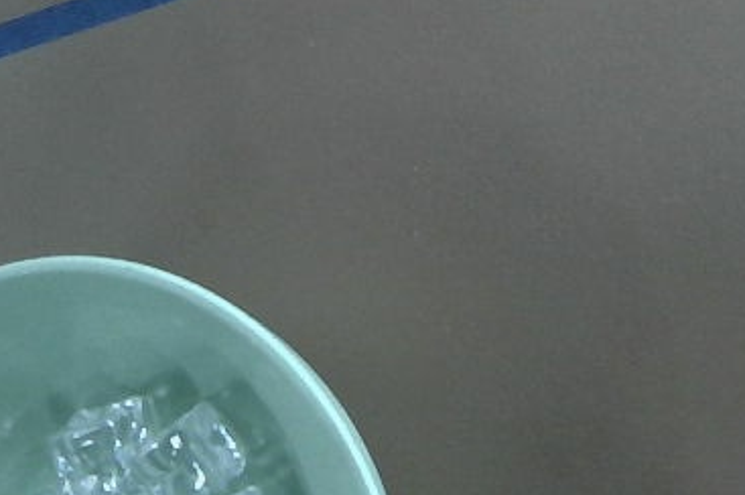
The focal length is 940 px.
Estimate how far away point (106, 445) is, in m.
0.230
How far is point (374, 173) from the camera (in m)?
0.234
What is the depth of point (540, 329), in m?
0.217
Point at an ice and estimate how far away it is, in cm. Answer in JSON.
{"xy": [102, 439], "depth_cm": 23.1}
